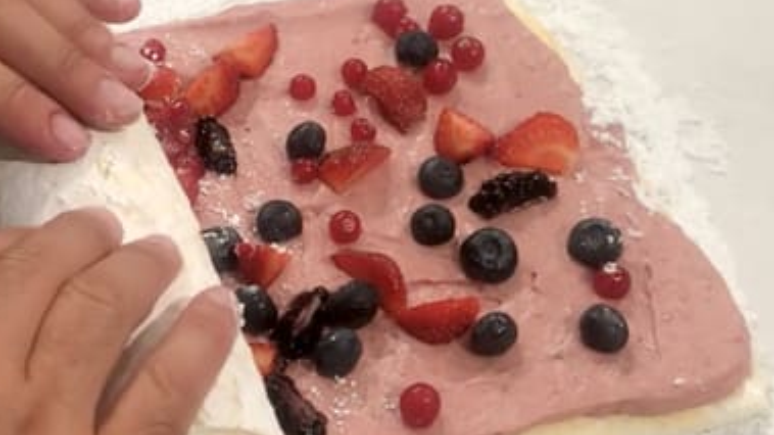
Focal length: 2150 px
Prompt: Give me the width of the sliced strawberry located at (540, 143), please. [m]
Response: 0.017

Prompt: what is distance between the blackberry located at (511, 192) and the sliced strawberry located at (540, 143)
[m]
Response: 0.023

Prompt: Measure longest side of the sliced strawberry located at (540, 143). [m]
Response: 0.025

